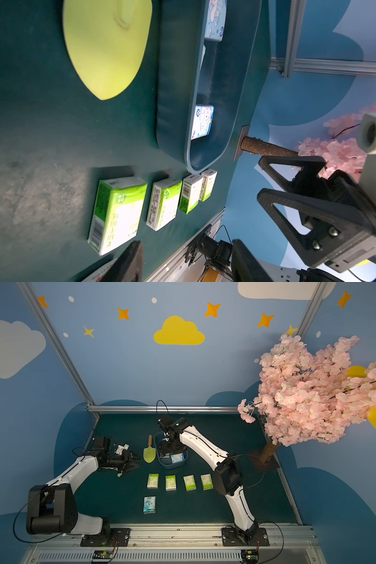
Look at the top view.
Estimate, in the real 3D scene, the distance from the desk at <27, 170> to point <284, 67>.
Estimated: 94.0 centimetres.
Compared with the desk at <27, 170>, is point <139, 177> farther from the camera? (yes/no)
Yes
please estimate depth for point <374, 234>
Somewhere near 12.2 centimetres.
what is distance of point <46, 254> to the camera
Somewhere near 14.3 centimetres.
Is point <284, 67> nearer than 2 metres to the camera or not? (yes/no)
Yes
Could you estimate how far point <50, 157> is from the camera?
The depth is 12.8 centimetres.
